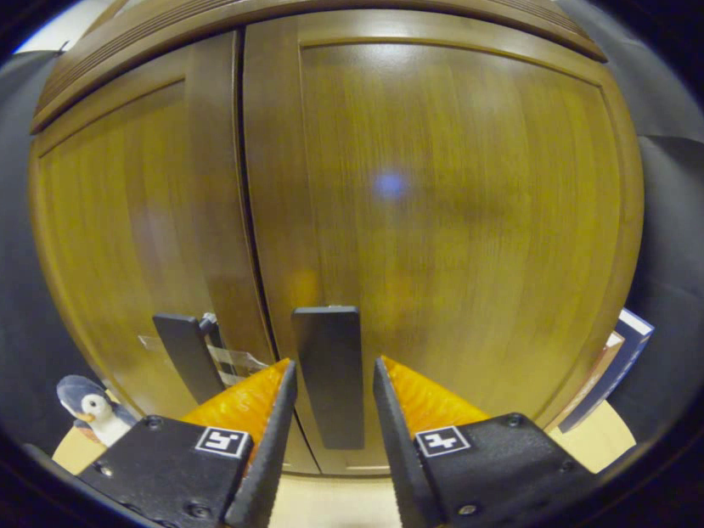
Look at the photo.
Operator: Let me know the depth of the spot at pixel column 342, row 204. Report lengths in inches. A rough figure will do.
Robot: 5
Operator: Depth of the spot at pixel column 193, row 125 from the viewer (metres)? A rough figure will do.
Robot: 0.11
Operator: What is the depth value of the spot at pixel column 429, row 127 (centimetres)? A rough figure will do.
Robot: 11
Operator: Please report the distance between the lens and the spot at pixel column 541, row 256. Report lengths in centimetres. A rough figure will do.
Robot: 13
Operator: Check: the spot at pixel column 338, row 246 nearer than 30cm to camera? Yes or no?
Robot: Yes
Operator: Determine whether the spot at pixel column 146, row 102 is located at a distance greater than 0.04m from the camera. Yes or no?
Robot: Yes
